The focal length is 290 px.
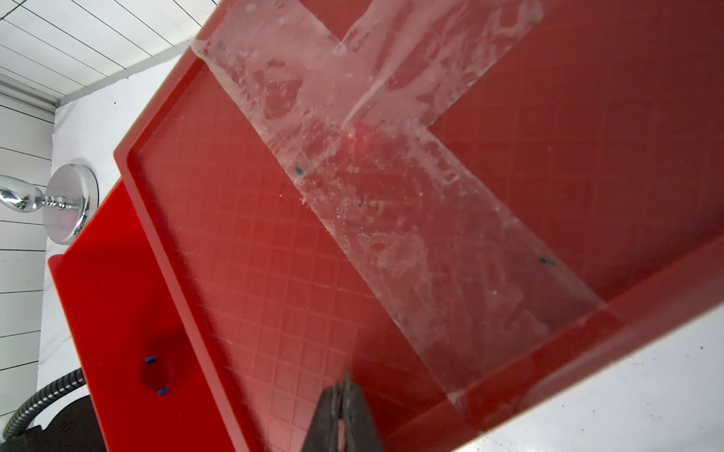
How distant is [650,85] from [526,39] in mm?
33

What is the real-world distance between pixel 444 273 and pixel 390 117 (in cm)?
5.3

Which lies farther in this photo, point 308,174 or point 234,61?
point 234,61

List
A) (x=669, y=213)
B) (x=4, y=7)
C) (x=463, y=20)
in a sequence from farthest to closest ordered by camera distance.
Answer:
(x=4, y=7) → (x=463, y=20) → (x=669, y=213)

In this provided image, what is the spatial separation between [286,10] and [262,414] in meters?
0.156

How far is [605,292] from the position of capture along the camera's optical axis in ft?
0.257

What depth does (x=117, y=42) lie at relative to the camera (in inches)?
18.66

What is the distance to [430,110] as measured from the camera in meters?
0.099

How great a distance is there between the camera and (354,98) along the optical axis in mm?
109

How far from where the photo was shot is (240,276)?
119mm

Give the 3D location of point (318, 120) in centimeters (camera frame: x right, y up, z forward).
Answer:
(-1.7, 3.8, 11.3)

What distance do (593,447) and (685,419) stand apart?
67 millimetres

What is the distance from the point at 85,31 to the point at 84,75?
121 millimetres

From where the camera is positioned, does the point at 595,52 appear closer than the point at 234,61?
Yes

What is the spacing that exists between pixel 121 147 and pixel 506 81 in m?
0.187

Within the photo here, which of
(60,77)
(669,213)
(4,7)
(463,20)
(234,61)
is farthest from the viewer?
(60,77)

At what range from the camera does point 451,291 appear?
0.090 metres

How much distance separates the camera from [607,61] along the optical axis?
0.085 meters

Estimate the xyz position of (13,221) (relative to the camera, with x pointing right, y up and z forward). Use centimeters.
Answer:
(-69.2, 0.9, 53.6)

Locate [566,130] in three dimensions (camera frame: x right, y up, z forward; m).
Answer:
(0.057, 0.025, 0.086)

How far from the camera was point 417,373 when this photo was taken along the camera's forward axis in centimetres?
9.0

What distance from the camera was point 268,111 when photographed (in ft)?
0.400
